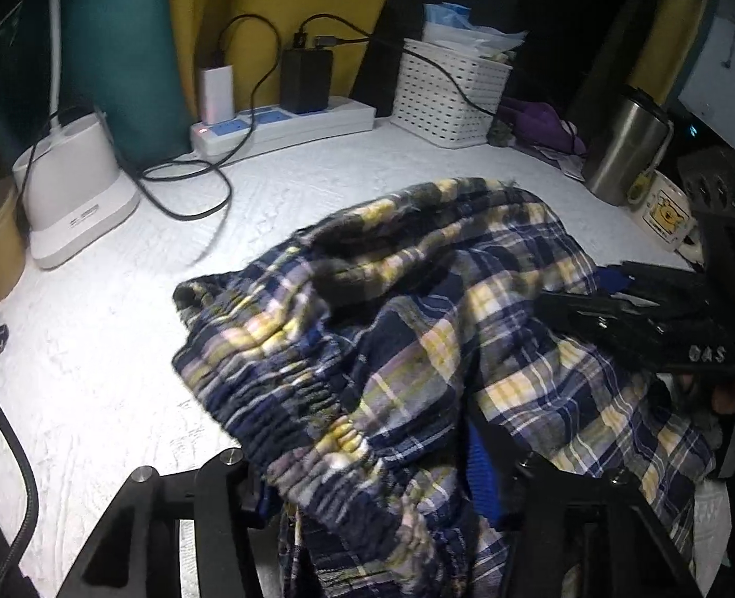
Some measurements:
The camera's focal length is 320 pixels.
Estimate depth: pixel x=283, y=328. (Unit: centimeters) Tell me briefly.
In this image, the depth of pixel x=283, y=328 is roughly 8.5 centimetres.
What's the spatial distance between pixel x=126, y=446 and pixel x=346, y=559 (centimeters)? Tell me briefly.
A string stretched from pixel x=126, y=446 to pixel x=346, y=559 would measure 9.9 centimetres.
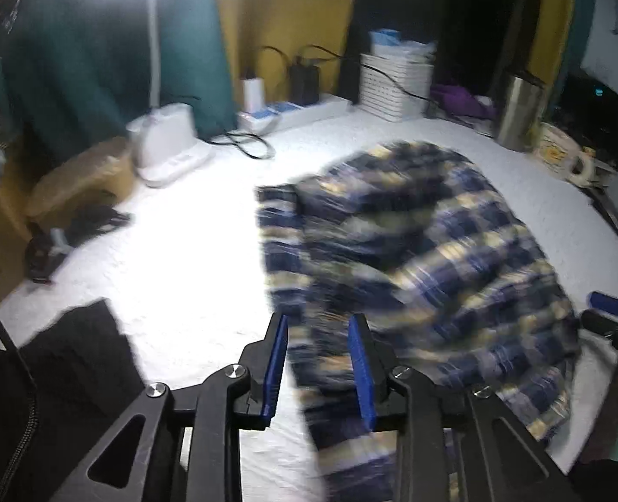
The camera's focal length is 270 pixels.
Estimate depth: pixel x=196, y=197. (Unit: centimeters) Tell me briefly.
In this image, the depth of pixel x=196, y=197 is roughly 27.4 centimetres.
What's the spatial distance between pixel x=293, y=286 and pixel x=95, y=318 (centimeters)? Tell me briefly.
A string stretched from pixel x=293, y=286 to pixel x=95, y=318 would measure 17.2 centimetres.
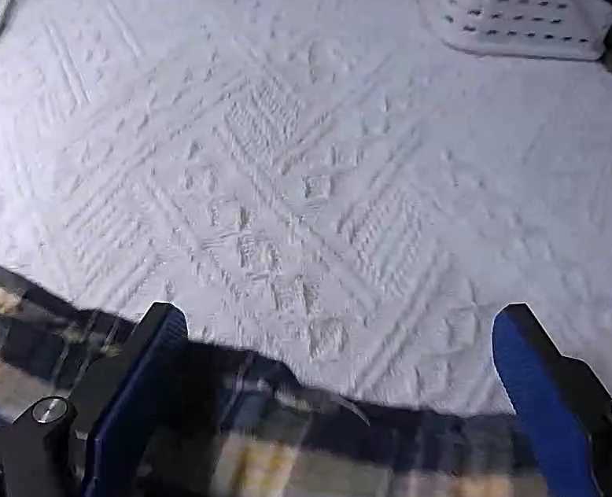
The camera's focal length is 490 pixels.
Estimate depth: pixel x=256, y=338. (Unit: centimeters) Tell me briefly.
In this image, the depth of pixel x=256, y=338 is roughly 13.5 centimetres.
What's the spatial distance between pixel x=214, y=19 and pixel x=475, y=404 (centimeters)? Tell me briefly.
A string stretched from pixel x=214, y=19 to pixel x=475, y=404 would measure 19.4 centimetres.
